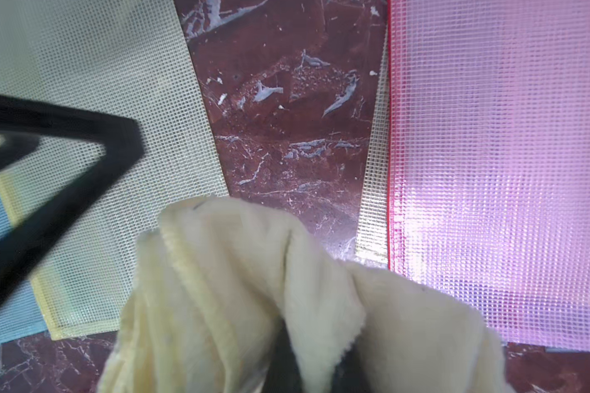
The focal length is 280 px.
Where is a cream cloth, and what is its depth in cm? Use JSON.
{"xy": [231, 287], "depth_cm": 8.4}
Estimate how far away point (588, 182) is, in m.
0.192
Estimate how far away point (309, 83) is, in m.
0.221
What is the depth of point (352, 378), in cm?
6.8
